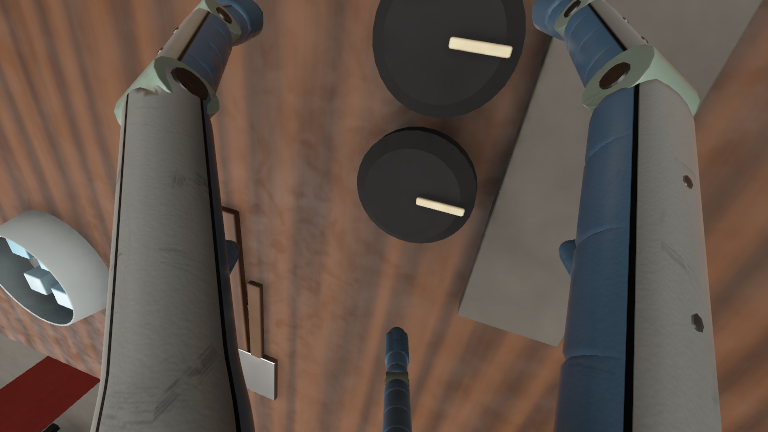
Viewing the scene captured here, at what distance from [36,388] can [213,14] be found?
268.2cm

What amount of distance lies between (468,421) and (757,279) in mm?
309

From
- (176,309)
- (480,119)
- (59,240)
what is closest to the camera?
(176,309)

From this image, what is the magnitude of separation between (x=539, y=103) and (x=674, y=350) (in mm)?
209

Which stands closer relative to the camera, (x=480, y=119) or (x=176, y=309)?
(x=176, y=309)

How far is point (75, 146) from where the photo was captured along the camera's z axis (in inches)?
15.45

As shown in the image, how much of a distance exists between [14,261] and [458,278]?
26.57 inches

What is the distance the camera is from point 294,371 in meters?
0.467

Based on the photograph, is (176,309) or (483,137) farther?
(483,137)

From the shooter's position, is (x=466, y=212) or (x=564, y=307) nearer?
(x=466, y=212)

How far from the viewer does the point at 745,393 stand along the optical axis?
28.4cm

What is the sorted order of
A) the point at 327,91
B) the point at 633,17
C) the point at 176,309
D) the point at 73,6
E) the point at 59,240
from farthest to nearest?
the point at 59,240 → the point at 73,6 → the point at 327,91 → the point at 633,17 → the point at 176,309

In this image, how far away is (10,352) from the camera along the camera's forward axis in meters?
3.267

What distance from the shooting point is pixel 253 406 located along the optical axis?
0.547 meters

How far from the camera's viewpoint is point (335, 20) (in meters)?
0.247

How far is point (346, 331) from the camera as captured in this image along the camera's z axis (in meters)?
0.398

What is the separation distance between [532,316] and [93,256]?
57.1cm

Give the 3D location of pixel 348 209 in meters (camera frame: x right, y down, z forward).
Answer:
(-0.034, -0.006, 0.319)

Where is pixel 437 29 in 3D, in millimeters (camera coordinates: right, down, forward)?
(30, -105, 189)

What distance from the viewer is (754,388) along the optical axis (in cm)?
27.9

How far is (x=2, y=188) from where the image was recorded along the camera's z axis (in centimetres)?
47.7

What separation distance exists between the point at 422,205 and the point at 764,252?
0.238 meters

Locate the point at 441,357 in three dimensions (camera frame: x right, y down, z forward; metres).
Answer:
(0.063, 0.156, 0.371)
